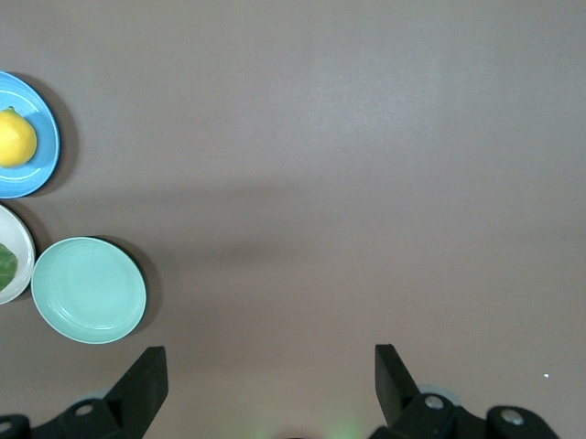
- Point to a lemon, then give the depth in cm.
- x=16, y=137, 51.9 centimeters
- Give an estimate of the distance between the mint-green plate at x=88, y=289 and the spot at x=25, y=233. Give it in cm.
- About 13.6 centimeters
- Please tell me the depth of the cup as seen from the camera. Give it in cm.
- Not found
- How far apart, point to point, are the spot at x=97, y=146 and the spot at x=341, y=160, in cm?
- About 39.6 centimeters
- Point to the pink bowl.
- Not in the image
